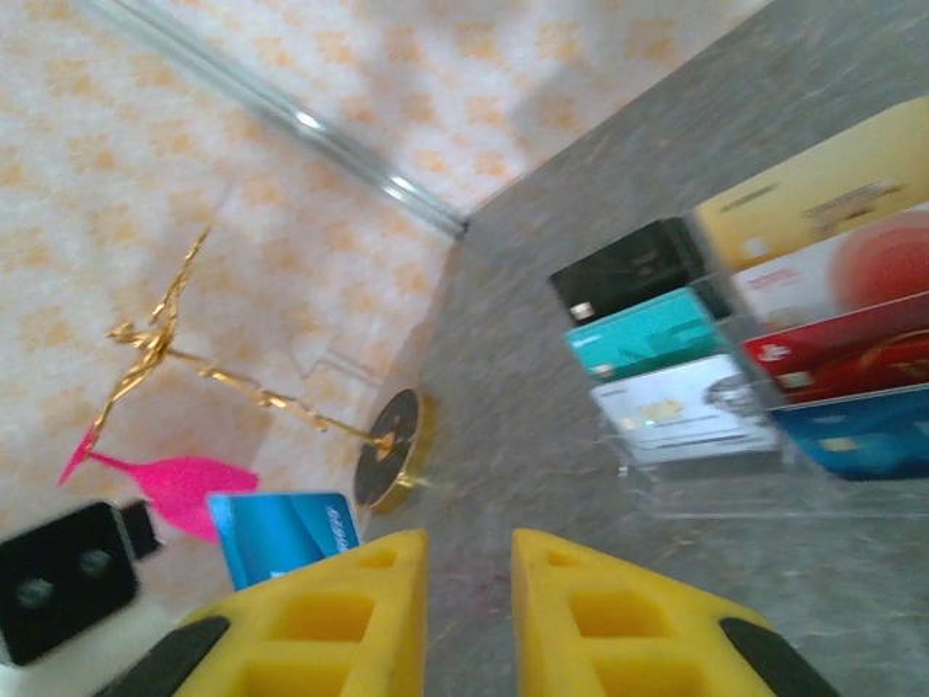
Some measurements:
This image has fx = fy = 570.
What distance is the blue VIP card at (272, 533) from the robot's fingertips?
Answer:
6.9 cm
